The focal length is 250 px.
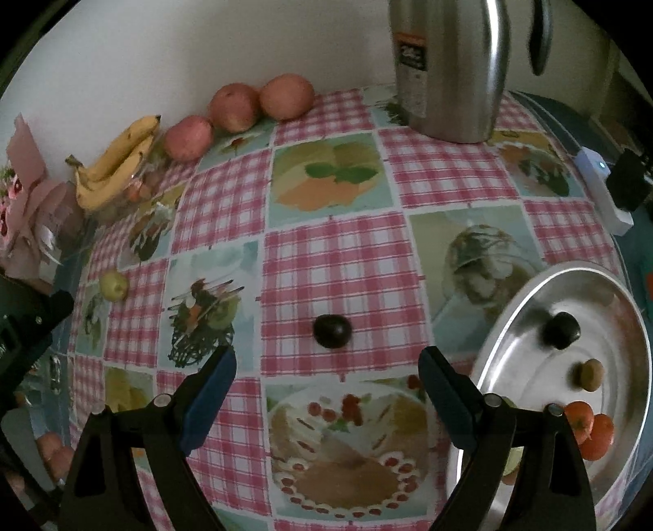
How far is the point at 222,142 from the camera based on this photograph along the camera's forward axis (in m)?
0.309

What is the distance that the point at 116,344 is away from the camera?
221 millimetres

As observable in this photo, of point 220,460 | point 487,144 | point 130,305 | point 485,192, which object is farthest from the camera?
point 130,305

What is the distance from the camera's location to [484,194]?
0.184m

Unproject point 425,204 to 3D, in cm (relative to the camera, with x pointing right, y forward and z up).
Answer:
(8.5, 19.4, 6.5)

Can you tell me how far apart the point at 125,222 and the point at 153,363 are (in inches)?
9.96

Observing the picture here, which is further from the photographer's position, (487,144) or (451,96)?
(487,144)

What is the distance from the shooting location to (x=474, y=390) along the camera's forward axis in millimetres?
71

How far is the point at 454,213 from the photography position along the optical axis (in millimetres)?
185

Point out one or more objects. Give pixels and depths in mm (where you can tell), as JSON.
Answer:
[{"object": "small dark fruit", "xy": [332, 330], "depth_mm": 155}, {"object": "steel thermos jug", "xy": [449, 70]}, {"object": "steel bowl", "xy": [510, 323], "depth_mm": 119}, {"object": "plug", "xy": [630, 180]}]

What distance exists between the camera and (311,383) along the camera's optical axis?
6.49 inches

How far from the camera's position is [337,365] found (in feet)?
0.544

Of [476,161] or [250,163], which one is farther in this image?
[250,163]

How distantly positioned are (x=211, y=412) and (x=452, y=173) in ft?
0.831

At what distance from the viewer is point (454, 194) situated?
0.627ft

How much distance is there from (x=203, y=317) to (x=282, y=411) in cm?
10.8

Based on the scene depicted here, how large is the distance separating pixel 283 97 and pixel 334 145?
4.10 inches

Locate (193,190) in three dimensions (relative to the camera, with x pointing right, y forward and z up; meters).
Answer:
(-0.169, 0.273, 0.115)
